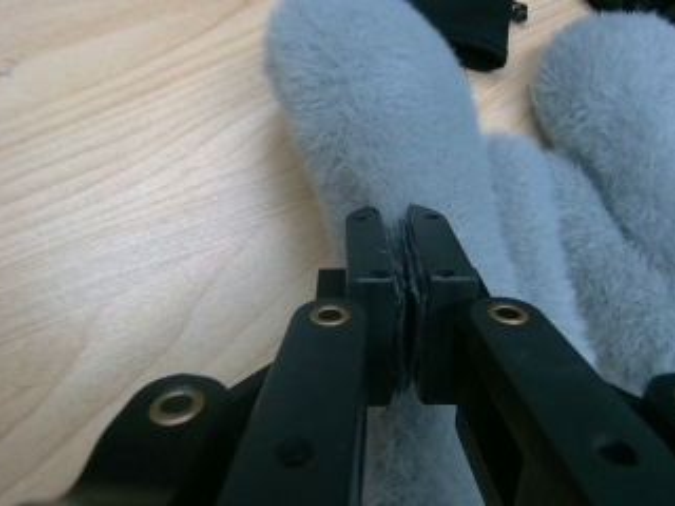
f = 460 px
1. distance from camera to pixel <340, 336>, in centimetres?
7.2
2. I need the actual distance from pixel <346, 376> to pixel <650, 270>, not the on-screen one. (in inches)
4.9
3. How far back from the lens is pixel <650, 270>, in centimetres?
14.0
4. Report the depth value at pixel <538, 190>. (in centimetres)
16.2
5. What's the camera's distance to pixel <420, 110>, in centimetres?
14.3
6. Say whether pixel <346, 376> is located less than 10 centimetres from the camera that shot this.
yep
